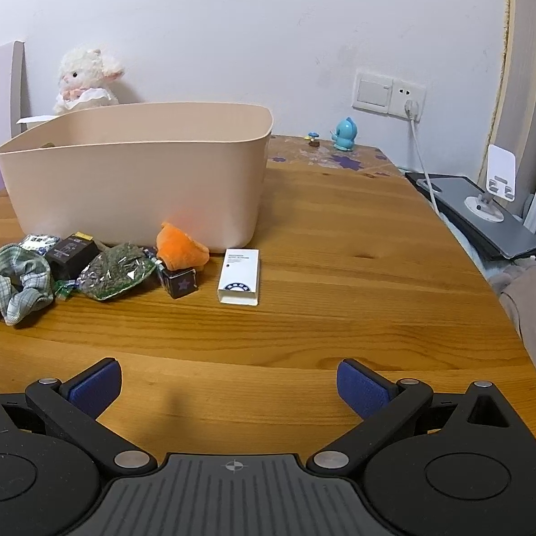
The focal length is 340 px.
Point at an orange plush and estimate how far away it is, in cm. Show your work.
Location: (179, 250)
Edges: (157, 237), (200, 266)
Span in the image = √((200 − 157)² + (266 − 237)²) = 52 px
True span ≈ 4.4 cm
Depth = focal length × true span / span in the image = 340 × 4.4 / 52 = 28.8 cm
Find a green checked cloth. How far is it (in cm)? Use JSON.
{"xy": [16, 287], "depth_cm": 26.9}
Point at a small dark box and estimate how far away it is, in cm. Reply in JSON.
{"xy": [73, 252], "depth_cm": 28.6}
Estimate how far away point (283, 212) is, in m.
0.420
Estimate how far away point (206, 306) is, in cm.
28.4
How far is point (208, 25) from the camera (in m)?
0.566
